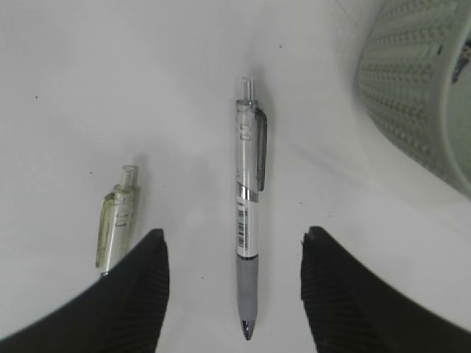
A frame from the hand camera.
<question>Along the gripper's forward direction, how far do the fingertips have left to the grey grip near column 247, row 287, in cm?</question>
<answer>I'd say 5.3 cm.</answer>
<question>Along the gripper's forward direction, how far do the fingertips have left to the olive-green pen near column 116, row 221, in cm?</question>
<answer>I'd say 5.7 cm.</answer>
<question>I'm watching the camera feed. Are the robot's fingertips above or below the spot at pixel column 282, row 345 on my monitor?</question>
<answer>In the photo, the robot's fingertips are above the spot at pixel column 282, row 345.</answer>
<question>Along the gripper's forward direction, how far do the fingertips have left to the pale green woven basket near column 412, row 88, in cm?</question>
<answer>I'd say 0.7 cm.</answer>
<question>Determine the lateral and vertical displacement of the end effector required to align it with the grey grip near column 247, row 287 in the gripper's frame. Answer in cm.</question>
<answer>It's 0.8 cm right and 7.3 cm down.</answer>
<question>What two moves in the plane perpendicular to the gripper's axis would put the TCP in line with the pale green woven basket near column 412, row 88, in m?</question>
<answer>Shift 0.054 m right and 0.048 m up.</answer>
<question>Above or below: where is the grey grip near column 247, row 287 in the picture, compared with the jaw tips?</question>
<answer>In the picture, the grey grip near column 247, row 287 is below the jaw tips.</answer>
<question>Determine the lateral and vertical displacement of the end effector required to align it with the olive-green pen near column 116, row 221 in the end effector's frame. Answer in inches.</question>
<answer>It's 2.3 in left and 1.2 in down.</answer>
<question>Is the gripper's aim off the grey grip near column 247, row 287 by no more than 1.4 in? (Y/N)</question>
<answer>N.</answer>
